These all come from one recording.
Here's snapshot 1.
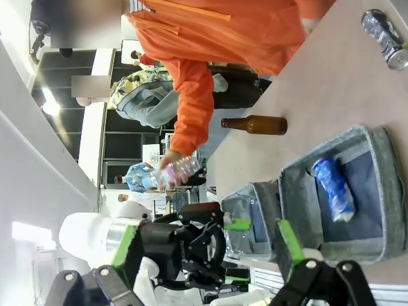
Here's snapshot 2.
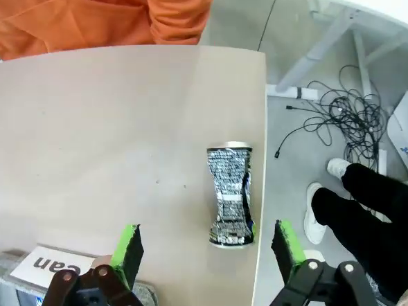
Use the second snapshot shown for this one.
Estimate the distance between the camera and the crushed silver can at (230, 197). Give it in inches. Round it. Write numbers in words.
Ten inches.
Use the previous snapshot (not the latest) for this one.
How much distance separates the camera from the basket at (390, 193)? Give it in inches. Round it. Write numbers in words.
Twelve inches.
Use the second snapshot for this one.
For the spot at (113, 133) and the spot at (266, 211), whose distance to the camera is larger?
The spot at (266, 211).
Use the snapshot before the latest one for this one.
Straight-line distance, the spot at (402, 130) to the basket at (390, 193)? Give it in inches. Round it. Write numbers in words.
Five inches.
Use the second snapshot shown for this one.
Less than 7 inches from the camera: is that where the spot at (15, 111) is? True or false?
False.
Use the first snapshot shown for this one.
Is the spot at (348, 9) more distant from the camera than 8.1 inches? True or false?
True.
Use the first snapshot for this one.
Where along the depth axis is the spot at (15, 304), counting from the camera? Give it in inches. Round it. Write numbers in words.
Sixty-one inches.
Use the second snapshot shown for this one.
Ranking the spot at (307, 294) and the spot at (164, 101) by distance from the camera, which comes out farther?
The spot at (164, 101).
